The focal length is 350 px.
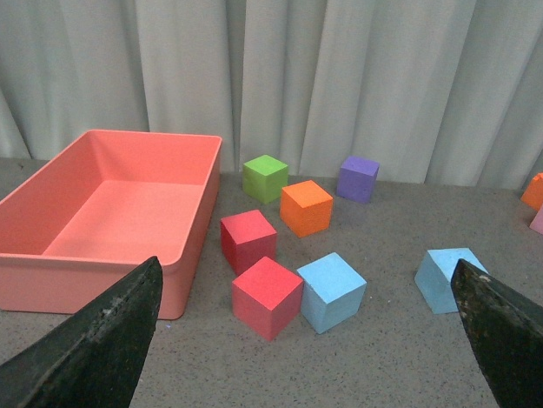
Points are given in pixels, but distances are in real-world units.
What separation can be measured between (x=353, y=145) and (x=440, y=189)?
205 mm

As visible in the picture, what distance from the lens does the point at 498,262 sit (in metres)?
0.537

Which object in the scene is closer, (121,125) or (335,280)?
(335,280)

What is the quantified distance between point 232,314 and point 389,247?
27.8 centimetres

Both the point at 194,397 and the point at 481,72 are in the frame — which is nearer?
the point at 194,397

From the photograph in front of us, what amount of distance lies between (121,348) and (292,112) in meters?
0.654

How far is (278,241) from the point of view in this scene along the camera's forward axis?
553 millimetres

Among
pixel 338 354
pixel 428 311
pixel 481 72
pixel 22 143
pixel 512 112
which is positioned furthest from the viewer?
pixel 22 143

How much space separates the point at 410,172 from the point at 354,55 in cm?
27.0

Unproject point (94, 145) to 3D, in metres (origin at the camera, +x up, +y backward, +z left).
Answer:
(0.107, -0.637, 0.327)

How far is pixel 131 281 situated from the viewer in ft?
0.278

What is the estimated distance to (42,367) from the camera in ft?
0.197

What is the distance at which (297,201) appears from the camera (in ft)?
1.770

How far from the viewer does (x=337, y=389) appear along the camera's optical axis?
0.359 m

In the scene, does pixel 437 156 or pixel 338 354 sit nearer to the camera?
pixel 338 354

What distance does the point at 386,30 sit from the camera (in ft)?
1.936

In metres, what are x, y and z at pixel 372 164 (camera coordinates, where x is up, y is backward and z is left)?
(0.074, -0.654, -0.190)

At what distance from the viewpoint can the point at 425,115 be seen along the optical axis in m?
0.651

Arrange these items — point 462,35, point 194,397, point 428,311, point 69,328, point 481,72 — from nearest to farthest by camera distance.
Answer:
point 69,328
point 194,397
point 428,311
point 462,35
point 481,72

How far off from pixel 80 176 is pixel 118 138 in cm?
9.6

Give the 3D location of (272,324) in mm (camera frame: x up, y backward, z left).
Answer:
(-133, -383, -1)

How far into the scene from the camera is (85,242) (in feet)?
1.727

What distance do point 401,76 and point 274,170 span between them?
0.282m
